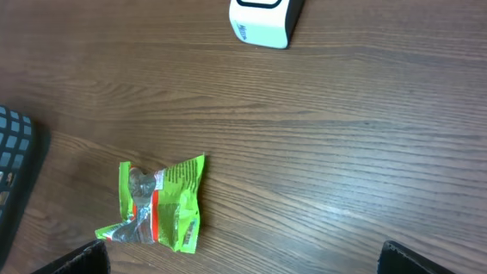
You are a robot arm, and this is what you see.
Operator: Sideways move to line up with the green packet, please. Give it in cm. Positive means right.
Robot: -11.1
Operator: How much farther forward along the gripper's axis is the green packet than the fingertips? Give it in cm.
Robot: 23.8
